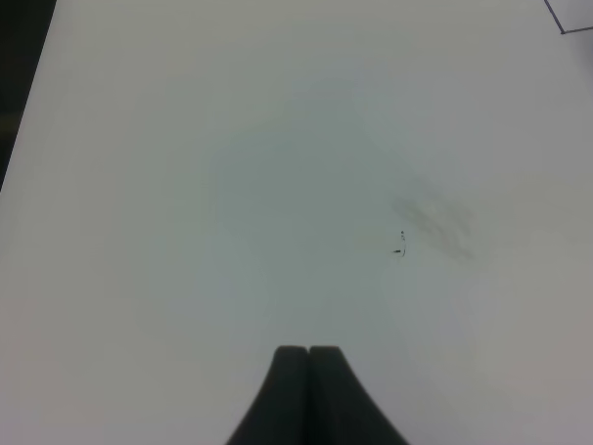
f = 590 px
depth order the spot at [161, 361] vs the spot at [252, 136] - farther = spot at [252, 136]
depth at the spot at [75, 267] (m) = 0.399
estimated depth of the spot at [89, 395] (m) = 0.351
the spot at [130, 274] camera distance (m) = 0.393
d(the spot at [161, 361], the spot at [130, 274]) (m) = 0.066
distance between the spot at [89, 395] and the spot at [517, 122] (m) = 0.335
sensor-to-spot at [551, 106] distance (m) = 0.430
